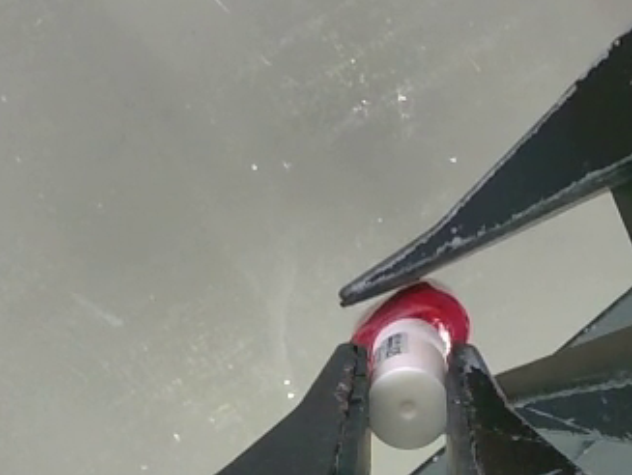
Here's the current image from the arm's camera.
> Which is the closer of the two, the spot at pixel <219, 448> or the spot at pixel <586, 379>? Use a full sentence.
From the camera's viewpoint, the closer of the spot at pixel <219, 448> and the spot at pixel <586, 379> is the spot at pixel <586, 379>.
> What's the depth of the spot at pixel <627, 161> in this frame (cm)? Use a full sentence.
Relative to the camera, the spot at pixel <627, 161> sits at a depth of 12.7 cm.
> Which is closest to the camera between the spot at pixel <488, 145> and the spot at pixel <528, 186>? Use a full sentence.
Measured from the camera, the closer of the spot at pixel <488, 145> and the spot at pixel <528, 186> is the spot at pixel <528, 186>.
